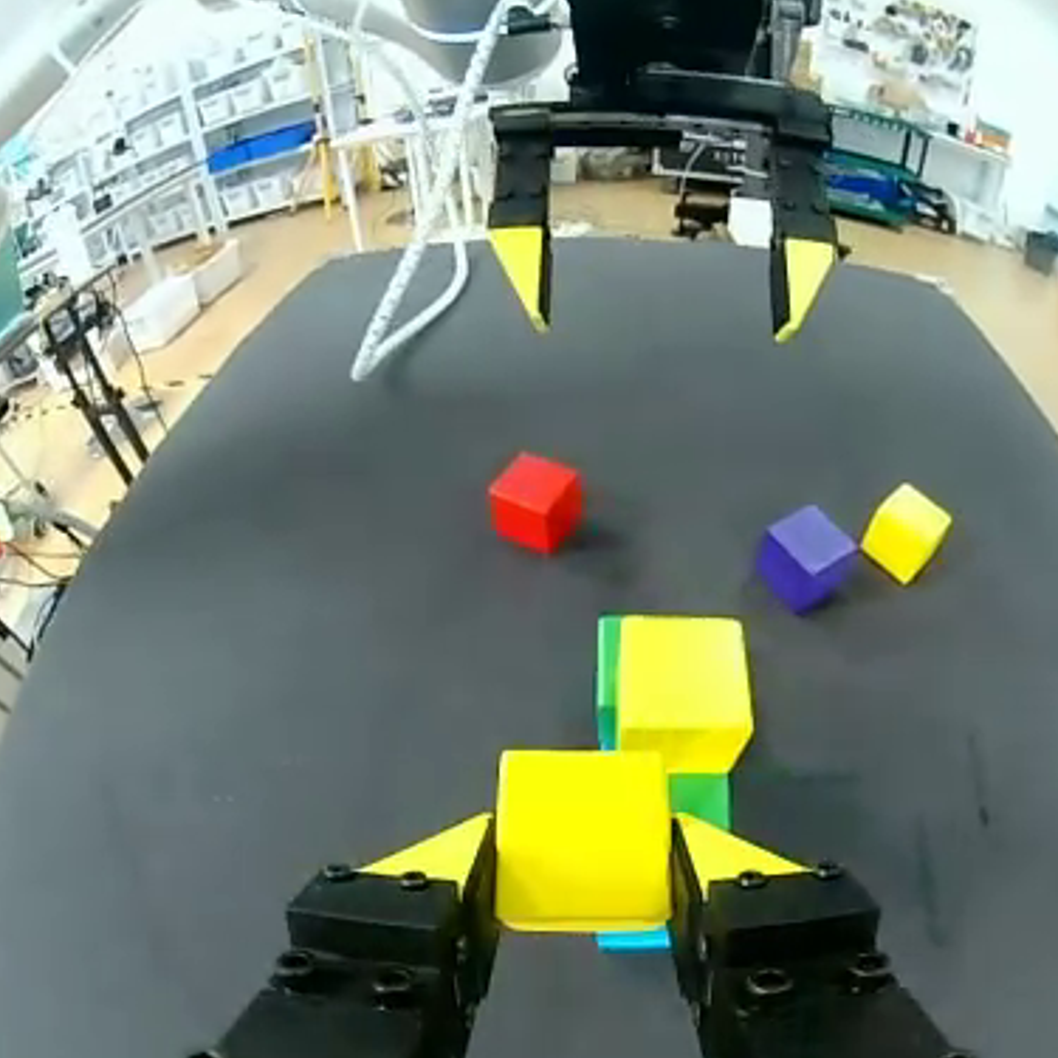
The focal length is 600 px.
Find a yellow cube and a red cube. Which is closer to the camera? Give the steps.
Yellow cube: pixel (684, 670), depth ≈ 13.7 cm
Red cube: pixel (534, 492), depth ≈ 25.7 cm
Compare the depths: 13.7 < 25.7
Closer: yellow cube
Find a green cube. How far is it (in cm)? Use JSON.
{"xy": [703, 797], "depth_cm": 14.9}
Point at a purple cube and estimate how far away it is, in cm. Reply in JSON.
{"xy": [802, 557], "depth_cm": 23.9}
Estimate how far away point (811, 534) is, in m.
0.245
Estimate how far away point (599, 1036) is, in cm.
15.6
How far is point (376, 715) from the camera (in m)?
0.224
